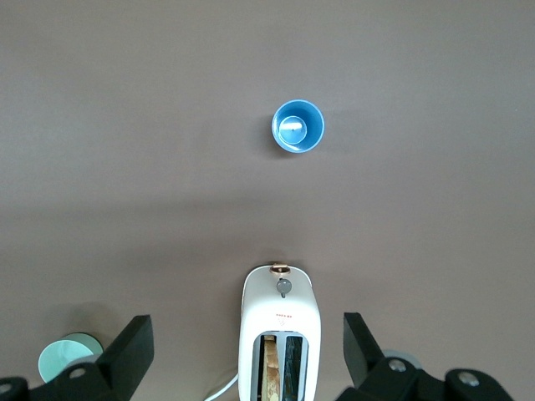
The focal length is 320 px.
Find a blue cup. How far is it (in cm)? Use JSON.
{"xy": [298, 124], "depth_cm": 60.0}
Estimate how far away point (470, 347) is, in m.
0.69
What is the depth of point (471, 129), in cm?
61.8
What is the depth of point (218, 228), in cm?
64.9
